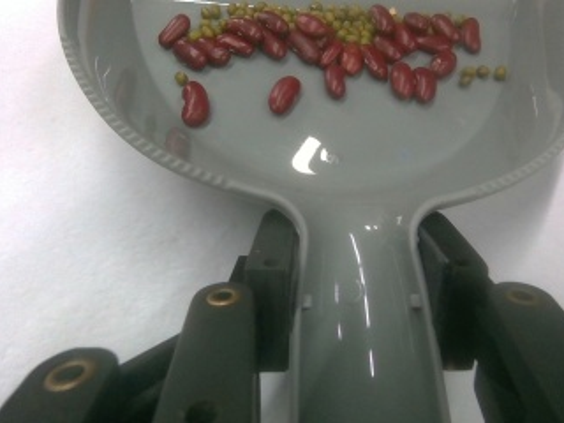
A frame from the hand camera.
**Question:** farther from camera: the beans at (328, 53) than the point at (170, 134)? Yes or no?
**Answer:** yes

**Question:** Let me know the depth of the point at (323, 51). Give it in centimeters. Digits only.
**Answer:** 16.4

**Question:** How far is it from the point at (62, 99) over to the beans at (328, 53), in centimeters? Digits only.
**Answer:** 11.2

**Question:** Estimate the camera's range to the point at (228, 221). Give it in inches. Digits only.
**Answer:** 5.2

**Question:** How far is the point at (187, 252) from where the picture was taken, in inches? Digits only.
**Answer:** 5.0

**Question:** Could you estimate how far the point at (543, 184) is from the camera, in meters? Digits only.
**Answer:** 0.143

